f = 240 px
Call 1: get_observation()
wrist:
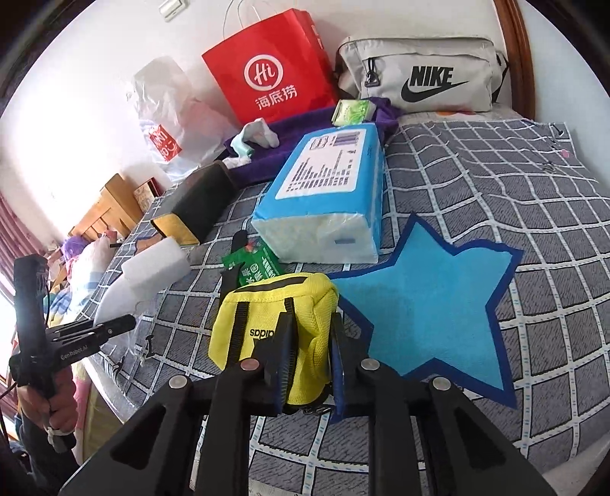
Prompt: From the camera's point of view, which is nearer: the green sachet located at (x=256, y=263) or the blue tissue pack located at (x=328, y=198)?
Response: the blue tissue pack

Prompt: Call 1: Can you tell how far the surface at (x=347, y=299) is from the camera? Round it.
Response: roughly 16 centimeters

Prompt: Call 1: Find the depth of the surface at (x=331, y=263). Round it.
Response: roughly 19 centimeters

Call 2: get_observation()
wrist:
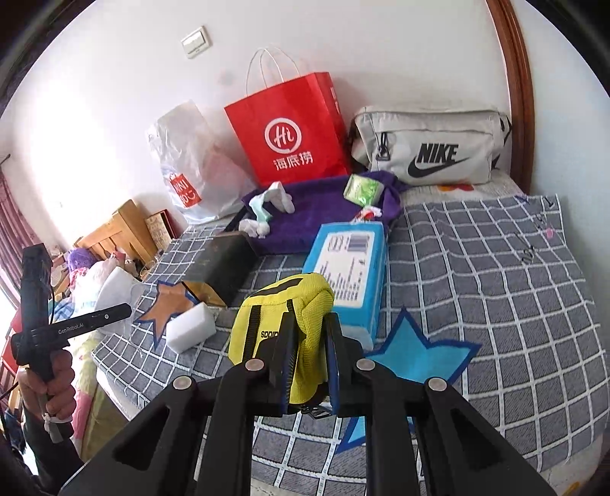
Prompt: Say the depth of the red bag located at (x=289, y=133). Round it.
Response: roughly 46 centimeters

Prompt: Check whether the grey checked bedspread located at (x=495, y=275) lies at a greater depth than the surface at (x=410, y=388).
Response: yes

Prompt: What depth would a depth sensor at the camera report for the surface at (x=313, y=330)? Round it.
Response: roughly 11 centimeters

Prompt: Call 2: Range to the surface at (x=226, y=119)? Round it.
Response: roughly 55 centimeters

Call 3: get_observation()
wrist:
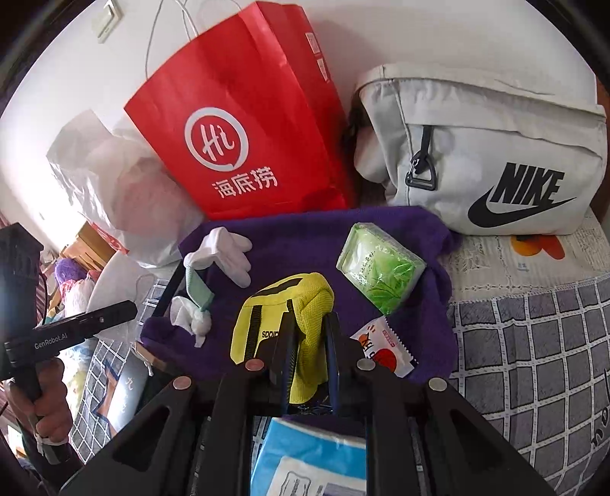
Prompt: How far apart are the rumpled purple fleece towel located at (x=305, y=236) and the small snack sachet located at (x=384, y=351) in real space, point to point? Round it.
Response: roughly 17 centimeters

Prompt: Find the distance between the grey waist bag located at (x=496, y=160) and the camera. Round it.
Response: roughly 14 centimeters

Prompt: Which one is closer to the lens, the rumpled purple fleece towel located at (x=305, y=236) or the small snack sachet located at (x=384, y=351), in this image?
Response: the small snack sachet

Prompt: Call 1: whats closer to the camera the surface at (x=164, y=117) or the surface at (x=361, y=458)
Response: the surface at (x=361, y=458)

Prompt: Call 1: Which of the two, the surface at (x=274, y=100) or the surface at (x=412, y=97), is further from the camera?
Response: the surface at (x=274, y=100)

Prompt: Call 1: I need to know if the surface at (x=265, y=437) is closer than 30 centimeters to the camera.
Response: yes

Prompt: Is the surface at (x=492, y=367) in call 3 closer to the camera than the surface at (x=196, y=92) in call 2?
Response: yes

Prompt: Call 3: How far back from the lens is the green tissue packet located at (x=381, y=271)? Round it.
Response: roughly 19 centimeters

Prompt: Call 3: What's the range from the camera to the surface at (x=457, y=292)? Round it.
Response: roughly 19 centimeters

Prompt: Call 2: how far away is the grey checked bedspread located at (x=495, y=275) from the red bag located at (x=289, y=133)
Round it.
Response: roughly 46 centimeters

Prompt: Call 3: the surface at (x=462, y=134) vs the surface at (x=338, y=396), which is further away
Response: the surface at (x=462, y=134)

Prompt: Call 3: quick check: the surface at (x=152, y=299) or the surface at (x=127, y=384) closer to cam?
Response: the surface at (x=127, y=384)

